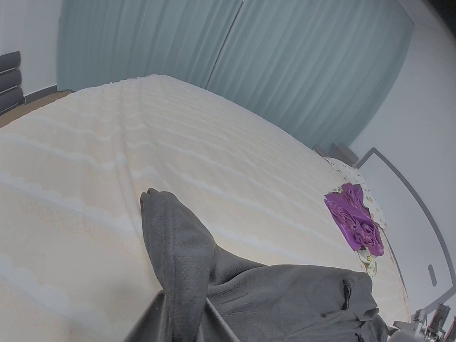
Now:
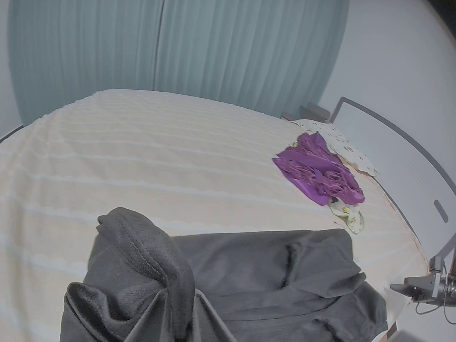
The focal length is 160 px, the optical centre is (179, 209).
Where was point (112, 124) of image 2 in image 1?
[197, 121]
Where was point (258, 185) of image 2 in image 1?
[322, 225]
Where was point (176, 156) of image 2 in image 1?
[269, 181]
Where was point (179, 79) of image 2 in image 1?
[232, 86]
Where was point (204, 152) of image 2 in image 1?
[284, 182]
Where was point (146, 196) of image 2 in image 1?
[266, 221]
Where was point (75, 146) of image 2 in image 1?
[172, 136]
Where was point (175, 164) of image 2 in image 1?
[272, 190]
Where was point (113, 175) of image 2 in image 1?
[232, 189]
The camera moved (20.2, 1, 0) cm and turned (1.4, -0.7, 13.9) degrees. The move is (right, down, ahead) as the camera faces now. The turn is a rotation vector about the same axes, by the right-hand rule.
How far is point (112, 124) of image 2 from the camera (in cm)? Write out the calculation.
Same point in image 1: (197, 121)
Lens distortion: too large to triangulate
Estimated depth ~ 43.8 cm
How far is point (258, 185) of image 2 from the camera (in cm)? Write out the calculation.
Same point in image 1: (322, 225)
Lens distortion: too large to triangulate
Estimated depth ~ 32.0 cm
